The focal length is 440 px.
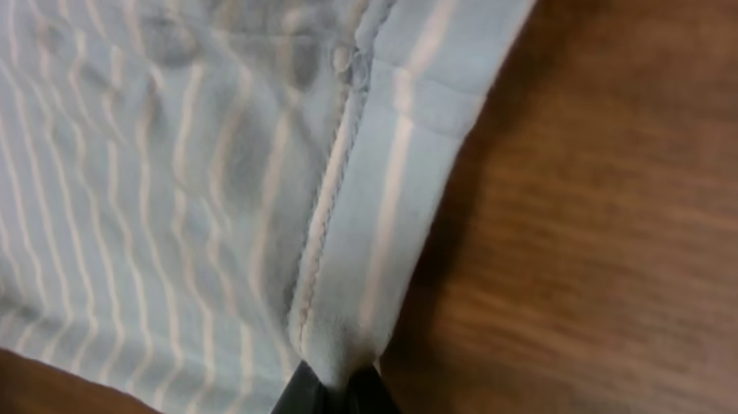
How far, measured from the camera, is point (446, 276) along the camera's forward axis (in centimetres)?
8.5

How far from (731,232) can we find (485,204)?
36 millimetres

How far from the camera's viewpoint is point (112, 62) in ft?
0.32

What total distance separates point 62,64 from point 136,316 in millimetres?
70

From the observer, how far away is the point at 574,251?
76 mm

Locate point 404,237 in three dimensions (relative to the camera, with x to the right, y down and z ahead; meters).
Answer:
(0.007, 0.006, 0.085)

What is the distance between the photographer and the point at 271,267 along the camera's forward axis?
0.10 metres

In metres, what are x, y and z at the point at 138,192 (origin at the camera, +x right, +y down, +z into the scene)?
(-0.058, -0.004, 0.106)

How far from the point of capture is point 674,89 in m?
0.07

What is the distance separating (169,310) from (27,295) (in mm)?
62

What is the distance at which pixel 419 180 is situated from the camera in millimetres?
82

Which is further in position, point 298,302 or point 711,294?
point 298,302

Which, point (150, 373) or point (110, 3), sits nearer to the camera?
point (110, 3)

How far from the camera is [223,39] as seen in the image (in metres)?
0.09

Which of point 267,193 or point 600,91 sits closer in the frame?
point 600,91

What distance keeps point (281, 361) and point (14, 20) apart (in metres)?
0.11

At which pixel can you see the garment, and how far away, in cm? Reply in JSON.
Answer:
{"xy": [161, 174], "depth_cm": 10.2}

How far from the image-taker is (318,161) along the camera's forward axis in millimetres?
89
